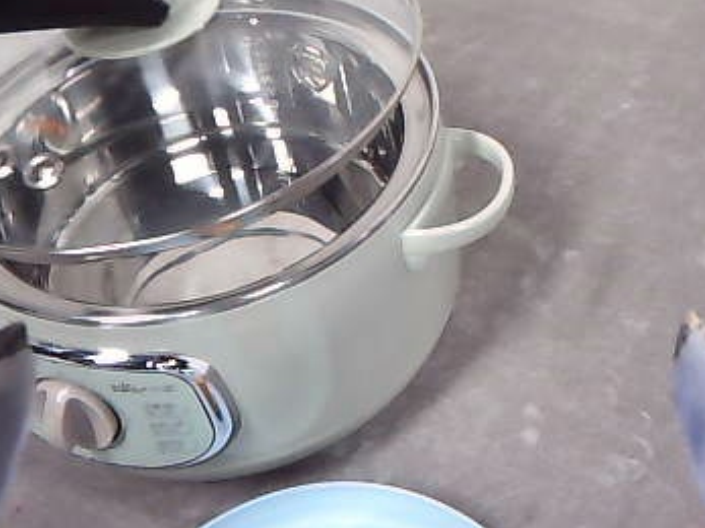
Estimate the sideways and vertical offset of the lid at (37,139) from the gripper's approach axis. Move 16.1 cm to the left and 8.0 cm down.
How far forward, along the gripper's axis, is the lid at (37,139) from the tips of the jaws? 32.4 cm more.
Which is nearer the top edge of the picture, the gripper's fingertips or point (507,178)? Point (507,178) is nearer the top of the picture than the gripper's fingertips.
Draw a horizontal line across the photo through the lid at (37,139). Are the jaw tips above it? No.
